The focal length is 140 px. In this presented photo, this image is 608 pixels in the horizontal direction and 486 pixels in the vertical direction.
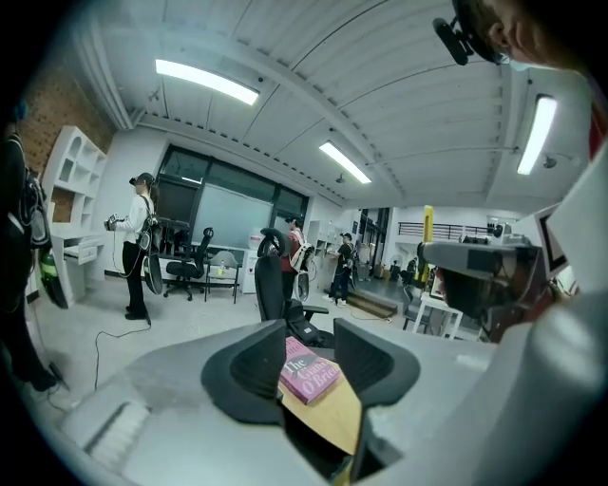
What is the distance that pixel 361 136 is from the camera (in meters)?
1.657

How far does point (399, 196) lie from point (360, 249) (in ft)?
6.721

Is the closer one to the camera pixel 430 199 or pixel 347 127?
pixel 347 127

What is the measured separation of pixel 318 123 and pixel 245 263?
2600 millimetres

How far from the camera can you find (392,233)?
4.369m

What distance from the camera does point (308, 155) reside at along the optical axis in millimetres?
2454

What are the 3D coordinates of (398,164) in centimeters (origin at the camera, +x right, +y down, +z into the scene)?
(157.3, -141.2, 203.0)

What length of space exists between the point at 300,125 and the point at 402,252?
4.792m

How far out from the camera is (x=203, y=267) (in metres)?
2.011

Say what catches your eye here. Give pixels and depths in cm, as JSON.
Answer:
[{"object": "pink book", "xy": [309, 371], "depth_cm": 35.9}]

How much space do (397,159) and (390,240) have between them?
10.069ft

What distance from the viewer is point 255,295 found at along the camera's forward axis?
8.447 ft

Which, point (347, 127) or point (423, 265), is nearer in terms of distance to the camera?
point (423, 265)

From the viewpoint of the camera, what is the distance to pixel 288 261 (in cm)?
189.9

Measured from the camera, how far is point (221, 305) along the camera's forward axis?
1.888 meters

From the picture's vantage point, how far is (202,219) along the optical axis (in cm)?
244.7

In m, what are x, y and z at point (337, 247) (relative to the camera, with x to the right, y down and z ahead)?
(0.821, 0.028, 3.801)

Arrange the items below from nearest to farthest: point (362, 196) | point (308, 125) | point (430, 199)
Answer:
1. point (308, 125)
2. point (430, 199)
3. point (362, 196)
